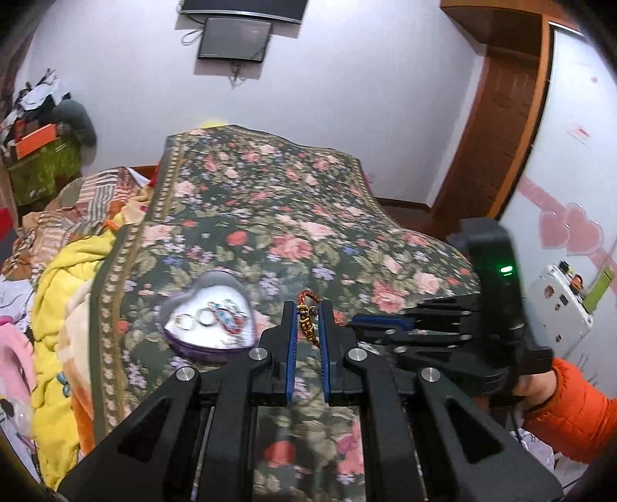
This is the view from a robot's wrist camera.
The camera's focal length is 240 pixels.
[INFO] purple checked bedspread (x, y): Not in view.
